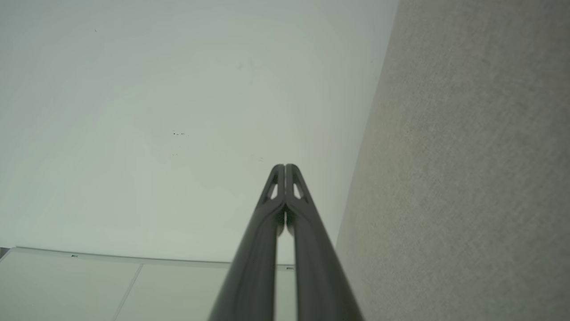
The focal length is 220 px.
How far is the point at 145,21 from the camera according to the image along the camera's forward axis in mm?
484

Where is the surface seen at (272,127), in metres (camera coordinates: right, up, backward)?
(-0.033, 0.091, -0.632)

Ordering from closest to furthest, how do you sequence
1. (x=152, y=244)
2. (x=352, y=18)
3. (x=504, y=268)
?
1. (x=504, y=268)
2. (x=352, y=18)
3. (x=152, y=244)

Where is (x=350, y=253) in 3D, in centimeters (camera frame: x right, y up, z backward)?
(14.1, -20.0, -45.6)

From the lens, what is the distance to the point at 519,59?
12.2 cm

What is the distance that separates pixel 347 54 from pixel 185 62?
396 millimetres

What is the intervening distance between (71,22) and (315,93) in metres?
0.623

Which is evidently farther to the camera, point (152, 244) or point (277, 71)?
point (152, 244)

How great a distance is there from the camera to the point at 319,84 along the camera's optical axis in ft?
1.802

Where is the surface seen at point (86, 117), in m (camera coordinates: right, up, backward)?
(-0.610, 0.128, -0.645)

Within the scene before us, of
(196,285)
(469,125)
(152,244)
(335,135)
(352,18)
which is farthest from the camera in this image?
(152,244)

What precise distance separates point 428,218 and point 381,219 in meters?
0.104

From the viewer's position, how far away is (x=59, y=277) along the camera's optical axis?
841 mm

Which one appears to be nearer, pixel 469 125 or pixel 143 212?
pixel 469 125

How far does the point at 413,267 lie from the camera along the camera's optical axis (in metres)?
0.228

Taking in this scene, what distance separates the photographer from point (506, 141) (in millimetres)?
132

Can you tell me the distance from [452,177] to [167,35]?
60.9 centimetres

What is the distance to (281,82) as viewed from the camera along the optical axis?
0.552 metres

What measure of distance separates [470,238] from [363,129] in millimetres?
489

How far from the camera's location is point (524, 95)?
12.0cm

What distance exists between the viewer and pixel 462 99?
0.166 m

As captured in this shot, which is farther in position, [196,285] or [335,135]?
[196,285]

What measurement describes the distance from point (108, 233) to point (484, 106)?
1358 mm
